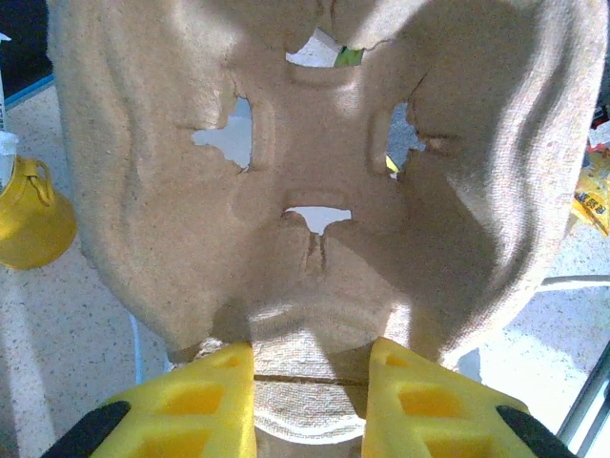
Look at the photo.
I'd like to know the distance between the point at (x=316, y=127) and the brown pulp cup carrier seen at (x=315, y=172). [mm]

approx 14 mm

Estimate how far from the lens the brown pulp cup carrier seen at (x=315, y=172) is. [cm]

Estimated at 11.7 cm.

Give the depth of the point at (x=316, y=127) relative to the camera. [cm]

The point at (x=316, y=127) sits about 11.3 cm away.

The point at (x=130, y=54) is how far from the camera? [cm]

That's 7.4 cm.

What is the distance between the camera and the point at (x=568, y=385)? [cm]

About 38.9 cm from the camera.

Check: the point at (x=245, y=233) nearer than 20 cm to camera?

Yes

